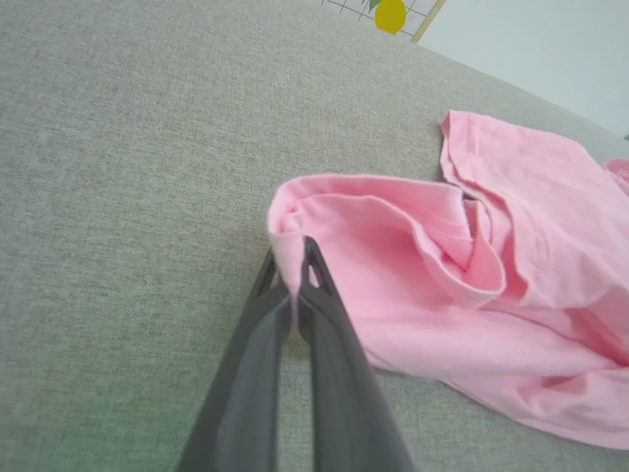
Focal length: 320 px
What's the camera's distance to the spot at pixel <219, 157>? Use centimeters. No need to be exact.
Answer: Roughly 15 cm
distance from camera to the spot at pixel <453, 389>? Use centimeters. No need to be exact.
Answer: Roughly 15 cm
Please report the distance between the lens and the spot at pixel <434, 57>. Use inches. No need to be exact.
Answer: Roughly 13 in
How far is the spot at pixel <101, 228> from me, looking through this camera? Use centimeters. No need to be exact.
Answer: Roughly 11 cm
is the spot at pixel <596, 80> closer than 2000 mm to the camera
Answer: Yes
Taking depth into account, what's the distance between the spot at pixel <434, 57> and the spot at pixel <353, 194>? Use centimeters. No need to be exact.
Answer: Roughly 27 cm
